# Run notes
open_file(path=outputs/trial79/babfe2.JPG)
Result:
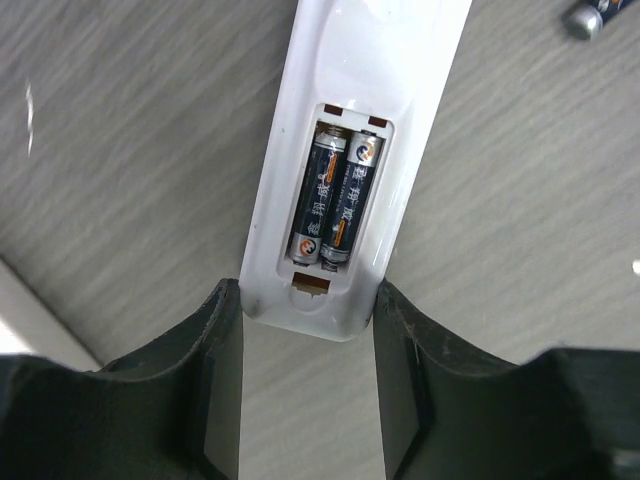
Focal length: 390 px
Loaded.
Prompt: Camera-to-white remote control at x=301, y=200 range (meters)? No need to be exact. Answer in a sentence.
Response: The depth of the white remote control at x=301, y=200 is 0.13 meters.

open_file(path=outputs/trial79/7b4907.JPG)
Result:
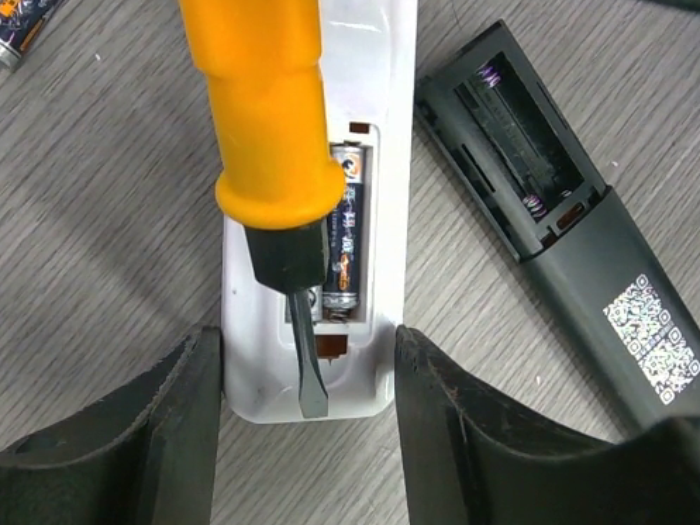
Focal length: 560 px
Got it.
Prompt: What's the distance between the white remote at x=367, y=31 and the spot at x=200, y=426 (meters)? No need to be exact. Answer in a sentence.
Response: From the white remote at x=367, y=31 to the spot at x=200, y=426 it is 0.10 meters.

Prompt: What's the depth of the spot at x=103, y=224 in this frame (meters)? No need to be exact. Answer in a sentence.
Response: The spot at x=103, y=224 appears at a camera distance of 0.14 meters.

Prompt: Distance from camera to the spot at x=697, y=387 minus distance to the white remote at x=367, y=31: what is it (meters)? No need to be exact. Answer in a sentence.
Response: In this image, the spot at x=697, y=387 is behind the white remote at x=367, y=31 by roughly 0.05 meters.

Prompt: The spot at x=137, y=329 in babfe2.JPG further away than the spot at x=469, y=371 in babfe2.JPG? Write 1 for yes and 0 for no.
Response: 1

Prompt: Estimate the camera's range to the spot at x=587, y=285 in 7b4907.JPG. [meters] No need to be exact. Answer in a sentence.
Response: Seen from the camera, the spot at x=587, y=285 in 7b4907.JPG lies at a depth of 0.17 meters.

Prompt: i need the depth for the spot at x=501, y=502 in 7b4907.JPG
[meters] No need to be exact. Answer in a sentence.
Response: The spot at x=501, y=502 in 7b4907.JPG sits 0.06 meters from the camera.

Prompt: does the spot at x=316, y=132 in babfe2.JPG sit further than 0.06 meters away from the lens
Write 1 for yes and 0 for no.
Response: 1

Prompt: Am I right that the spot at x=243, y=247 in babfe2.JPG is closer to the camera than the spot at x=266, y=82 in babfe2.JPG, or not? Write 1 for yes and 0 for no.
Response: 0

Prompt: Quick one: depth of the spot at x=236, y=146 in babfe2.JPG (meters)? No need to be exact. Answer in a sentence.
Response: In camera coordinates, the spot at x=236, y=146 in babfe2.JPG has a depth of 0.15 meters.

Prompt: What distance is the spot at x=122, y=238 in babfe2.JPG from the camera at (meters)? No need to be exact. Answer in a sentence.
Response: The image puts the spot at x=122, y=238 in babfe2.JPG at a depth of 0.16 meters.

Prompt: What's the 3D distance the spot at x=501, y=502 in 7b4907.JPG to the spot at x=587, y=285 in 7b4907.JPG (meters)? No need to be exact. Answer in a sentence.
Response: The direct distance between the spot at x=501, y=502 in 7b4907.JPG and the spot at x=587, y=285 in 7b4907.JPG works out to 0.12 meters.

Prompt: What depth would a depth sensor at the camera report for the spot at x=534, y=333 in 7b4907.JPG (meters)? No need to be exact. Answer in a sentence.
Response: The estimated depth of the spot at x=534, y=333 in 7b4907.JPG from the camera is 0.18 meters.

